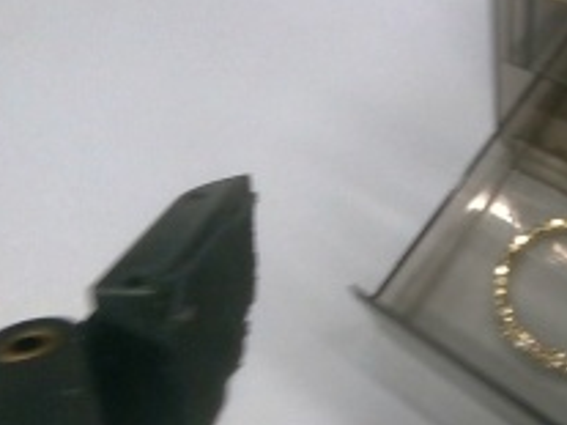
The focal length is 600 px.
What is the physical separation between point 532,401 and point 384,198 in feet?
0.255

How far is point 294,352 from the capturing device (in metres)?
0.179

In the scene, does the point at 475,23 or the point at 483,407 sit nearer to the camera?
the point at 483,407

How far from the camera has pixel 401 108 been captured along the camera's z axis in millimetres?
212

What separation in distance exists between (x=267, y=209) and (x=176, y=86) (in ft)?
0.258

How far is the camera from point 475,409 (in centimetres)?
15.3

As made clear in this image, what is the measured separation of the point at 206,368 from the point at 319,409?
97 millimetres

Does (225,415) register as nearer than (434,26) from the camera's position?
Yes

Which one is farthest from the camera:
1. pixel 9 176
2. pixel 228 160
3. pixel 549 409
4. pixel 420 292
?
pixel 9 176

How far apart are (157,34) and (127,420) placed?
0.229m

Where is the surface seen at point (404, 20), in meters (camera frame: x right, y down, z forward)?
(0.049, -0.078, 0.233)

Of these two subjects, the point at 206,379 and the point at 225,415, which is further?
the point at 225,415

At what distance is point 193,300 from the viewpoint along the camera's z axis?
0.076 meters

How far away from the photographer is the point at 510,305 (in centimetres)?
16.2

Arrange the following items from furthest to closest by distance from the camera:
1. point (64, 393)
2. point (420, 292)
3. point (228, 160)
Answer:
point (228, 160), point (420, 292), point (64, 393)

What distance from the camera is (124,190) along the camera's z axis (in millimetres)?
233

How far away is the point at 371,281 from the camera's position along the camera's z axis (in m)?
0.182

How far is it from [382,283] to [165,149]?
0.347ft

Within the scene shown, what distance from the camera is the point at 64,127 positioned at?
10.33 inches

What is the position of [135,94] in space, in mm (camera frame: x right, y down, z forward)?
(-60, -49, 259)

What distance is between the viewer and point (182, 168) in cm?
23.0

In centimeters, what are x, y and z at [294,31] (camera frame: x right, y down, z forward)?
(0.5, -7.6, 24.9)

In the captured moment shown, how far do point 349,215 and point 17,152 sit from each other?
0.147 metres
